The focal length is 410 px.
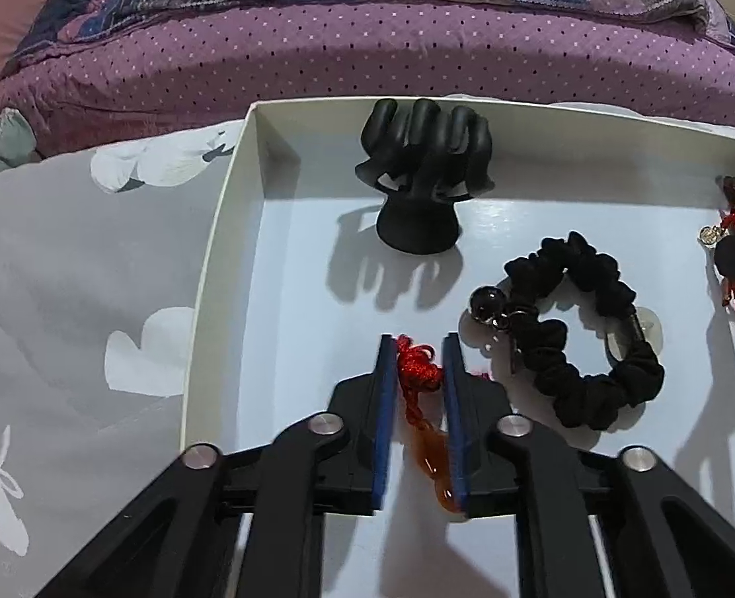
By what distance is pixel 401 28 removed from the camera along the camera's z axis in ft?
2.100

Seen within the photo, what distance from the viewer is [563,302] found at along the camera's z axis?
14.2 cm

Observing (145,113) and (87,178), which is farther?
(145,113)

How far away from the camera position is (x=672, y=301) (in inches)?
5.45

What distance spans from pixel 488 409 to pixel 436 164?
0.254ft

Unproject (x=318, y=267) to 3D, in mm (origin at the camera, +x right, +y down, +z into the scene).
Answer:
(-19, -12, 153)

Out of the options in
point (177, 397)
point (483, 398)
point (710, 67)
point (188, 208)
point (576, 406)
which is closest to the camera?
point (483, 398)

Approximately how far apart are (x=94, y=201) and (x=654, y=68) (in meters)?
0.959

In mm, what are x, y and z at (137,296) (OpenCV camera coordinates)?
(-97, 2, 152)

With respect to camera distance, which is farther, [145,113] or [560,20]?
[145,113]

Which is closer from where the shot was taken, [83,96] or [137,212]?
[137,212]

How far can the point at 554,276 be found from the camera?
0.435 ft

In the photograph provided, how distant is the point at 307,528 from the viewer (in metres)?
0.054

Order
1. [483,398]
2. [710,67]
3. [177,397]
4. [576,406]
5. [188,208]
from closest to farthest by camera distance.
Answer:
[483,398] < [576,406] < [177,397] < [188,208] < [710,67]

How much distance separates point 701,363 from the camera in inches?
5.03

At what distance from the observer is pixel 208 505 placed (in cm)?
5.9

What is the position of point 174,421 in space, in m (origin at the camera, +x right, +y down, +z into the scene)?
(-0.071, 0.046, 0.134)

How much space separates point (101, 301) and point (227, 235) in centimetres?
7.6

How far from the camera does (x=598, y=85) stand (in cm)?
66.8

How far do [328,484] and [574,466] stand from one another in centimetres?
4.4

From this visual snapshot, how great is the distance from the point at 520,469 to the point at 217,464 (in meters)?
0.055

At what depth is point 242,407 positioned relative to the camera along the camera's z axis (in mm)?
136

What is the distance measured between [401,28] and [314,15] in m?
0.177
